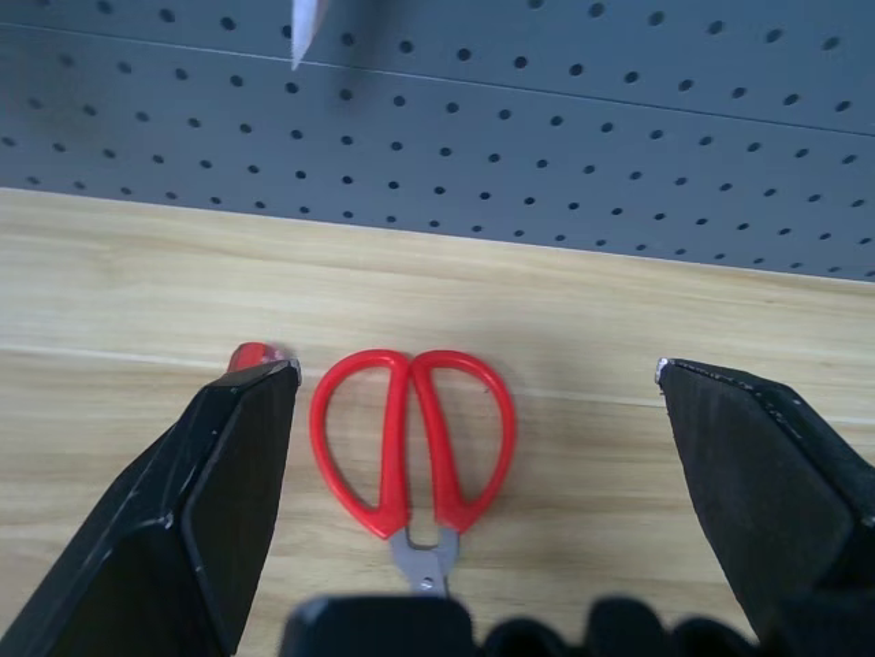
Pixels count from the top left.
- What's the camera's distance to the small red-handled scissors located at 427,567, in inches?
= 8
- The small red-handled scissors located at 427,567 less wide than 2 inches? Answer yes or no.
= no
